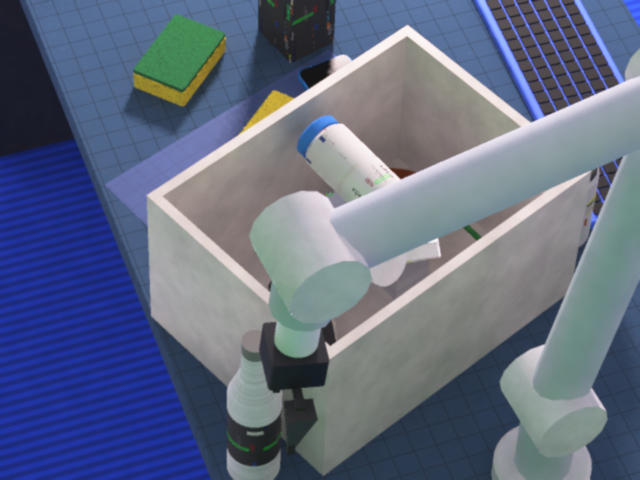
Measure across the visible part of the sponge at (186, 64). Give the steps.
Physical span ≈ 8.1 cm
Edges: (154, 41), (204, 78)
Span in the image = √((204 - 154)² + (78 - 41)²) = 62 px
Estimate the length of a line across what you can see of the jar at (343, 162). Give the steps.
Physical span ≈ 5.9 cm
Edges: (326, 181), (362, 143)
Span in the image = √((362 - 326)² + (181 - 143)²) = 52 px
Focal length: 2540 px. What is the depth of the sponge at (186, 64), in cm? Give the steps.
Depth = focal length × physical span / span in the image = 2540 × 8.1 / 62 = 331.8 cm
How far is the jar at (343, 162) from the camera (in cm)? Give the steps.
Depth = focal length × physical span / span in the image = 2540 × 5.9 / 52 = 288.2 cm
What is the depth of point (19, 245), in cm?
394.2
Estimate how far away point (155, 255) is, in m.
2.89
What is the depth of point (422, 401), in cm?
292.1
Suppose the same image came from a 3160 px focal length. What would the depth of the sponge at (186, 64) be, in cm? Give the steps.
Depth = focal length × physical span / span in the image = 3160 × 8.1 / 62 = 412.8 cm
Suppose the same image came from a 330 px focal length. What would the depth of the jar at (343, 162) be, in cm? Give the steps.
Depth = focal length × physical span / span in the image = 330 × 5.9 / 52 = 37.4 cm
